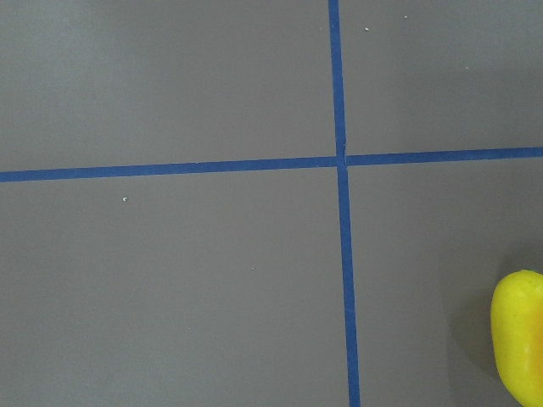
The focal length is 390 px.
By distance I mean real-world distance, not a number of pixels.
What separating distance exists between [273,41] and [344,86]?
3.17 inches

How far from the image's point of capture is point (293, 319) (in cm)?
36.8

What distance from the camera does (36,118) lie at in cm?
38.4

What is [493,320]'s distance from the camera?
1.097 feet

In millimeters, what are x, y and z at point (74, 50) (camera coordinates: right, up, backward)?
(-194, 153, -387)

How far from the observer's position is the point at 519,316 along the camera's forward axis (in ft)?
1.028

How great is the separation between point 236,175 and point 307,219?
8.0cm

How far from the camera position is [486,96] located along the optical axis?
372mm

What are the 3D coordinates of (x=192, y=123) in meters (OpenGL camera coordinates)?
(-0.077, 0.079, -0.380)

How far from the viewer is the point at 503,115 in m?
0.371

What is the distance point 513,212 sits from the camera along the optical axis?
0.366 m

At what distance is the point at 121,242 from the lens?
14.84 inches

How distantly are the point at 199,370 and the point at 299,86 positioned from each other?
284 mm

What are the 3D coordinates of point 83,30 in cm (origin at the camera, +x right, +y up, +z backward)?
(-18.6, 17.2, -38.8)

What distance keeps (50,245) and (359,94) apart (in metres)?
0.330

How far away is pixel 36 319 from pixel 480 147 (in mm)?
453

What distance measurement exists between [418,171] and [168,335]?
28.2 centimetres

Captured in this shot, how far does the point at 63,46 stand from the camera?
1.271ft
